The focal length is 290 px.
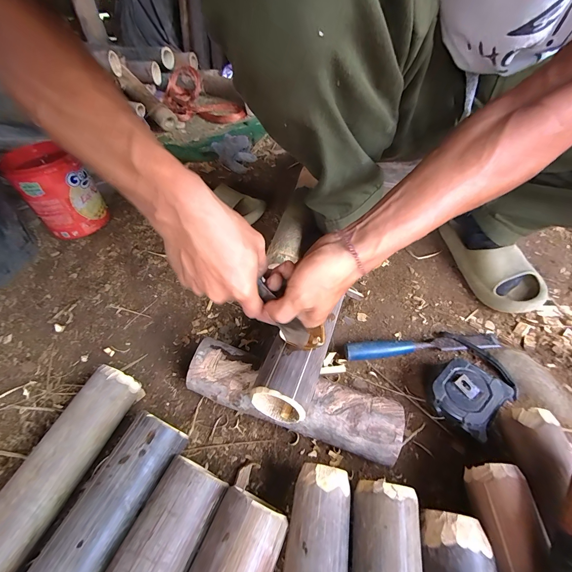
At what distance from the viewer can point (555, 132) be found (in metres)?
0.233

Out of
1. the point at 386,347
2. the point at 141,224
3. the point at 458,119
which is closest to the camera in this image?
the point at 458,119

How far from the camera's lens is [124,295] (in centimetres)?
52.8

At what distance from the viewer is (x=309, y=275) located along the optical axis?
25.2 cm

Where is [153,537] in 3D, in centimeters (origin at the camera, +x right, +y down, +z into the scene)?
(-12.0, 22.8, 25.3)

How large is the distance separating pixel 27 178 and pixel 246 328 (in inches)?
19.28

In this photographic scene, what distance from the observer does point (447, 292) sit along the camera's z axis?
0.515 meters

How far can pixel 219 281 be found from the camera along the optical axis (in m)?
0.246

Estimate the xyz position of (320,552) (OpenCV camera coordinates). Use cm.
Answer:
(3.0, 23.4, 25.0)

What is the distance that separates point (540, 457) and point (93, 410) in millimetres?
486

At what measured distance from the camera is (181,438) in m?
0.323

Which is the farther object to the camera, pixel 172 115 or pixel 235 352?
pixel 172 115

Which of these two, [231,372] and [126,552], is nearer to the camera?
[126,552]

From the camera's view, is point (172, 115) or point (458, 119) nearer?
point (458, 119)

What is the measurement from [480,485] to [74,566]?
38.8 cm

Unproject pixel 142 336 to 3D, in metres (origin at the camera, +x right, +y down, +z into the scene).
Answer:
(-0.238, 0.085, 0.468)

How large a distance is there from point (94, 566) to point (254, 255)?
31.9cm

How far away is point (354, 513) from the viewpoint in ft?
0.926

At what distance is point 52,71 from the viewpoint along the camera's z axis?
21.0 centimetres

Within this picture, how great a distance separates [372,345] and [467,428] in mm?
144

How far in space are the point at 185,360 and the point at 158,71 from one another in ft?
3.970

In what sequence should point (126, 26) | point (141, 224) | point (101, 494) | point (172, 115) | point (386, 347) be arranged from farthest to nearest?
point (126, 26) → point (172, 115) → point (141, 224) → point (386, 347) → point (101, 494)

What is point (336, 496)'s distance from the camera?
0.906 ft
